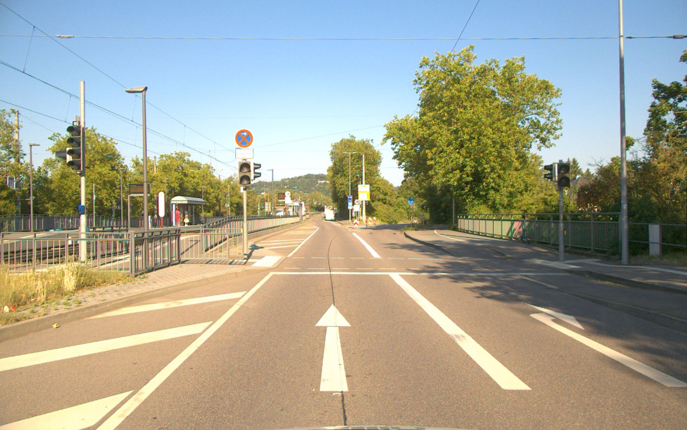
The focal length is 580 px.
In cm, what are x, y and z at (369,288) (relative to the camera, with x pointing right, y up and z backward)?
(42, -154, -1218)

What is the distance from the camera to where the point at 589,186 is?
2284 centimetres

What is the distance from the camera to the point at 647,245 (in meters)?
17.8

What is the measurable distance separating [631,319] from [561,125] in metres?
39.1

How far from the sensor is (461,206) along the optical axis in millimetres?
56696

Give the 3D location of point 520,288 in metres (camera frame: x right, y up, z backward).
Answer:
(3.67, -1.57, -12.37)

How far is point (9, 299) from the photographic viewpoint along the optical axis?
26.8 ft

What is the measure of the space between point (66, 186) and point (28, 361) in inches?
2763

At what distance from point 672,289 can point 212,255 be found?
47.0 ft

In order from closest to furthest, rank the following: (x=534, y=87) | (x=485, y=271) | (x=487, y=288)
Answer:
(x=487, y=288)
(x=485, y=271)
(x=534, y=87)

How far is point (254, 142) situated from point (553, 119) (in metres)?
32.8

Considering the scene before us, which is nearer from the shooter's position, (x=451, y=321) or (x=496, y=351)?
(x=496, y=351)

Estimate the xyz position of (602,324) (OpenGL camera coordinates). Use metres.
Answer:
(3.62, -1.54, -8.27)

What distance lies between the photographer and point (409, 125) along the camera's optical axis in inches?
1831

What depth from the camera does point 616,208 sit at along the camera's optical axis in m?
19.5

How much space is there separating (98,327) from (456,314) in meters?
5.17

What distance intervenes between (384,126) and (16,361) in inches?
1829

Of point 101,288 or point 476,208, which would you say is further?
point 476,208

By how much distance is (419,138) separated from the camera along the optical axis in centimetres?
4847

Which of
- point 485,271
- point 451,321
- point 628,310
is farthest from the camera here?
point 485,271

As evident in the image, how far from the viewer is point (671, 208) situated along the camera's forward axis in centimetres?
1773

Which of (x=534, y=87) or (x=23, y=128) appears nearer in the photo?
(x=534, y=87)

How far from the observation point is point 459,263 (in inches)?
741
